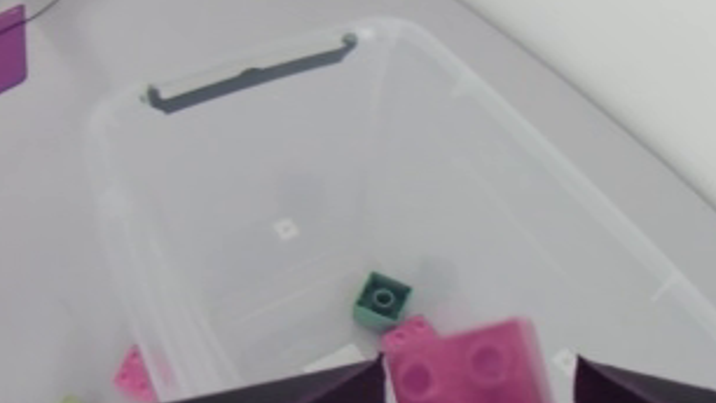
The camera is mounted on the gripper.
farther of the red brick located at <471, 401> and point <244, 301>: point <244, 301>
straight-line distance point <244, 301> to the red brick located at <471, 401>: 11.1 inches
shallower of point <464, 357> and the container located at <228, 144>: point <464, 357>
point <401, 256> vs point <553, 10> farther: point <553, 10>
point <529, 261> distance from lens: 9.9 inches
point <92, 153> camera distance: 8.5 inches
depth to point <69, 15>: 25.4 inches
